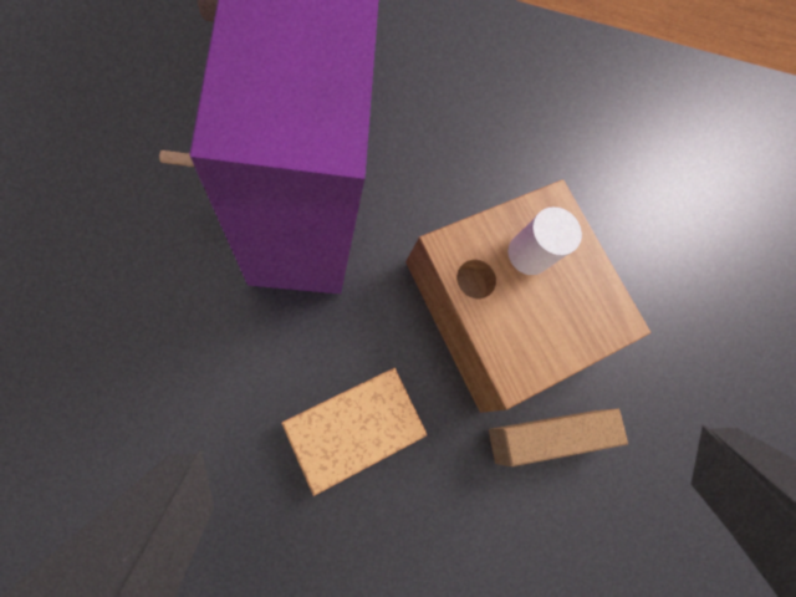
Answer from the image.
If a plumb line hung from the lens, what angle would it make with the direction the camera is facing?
about 18°
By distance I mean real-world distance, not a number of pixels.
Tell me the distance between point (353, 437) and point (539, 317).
about 4 in
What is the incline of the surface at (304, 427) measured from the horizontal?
about 0°
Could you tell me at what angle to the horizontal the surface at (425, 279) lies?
about 90°
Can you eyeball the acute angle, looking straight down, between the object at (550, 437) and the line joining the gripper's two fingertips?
about 6°
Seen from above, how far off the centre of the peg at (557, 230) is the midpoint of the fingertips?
about 4 in
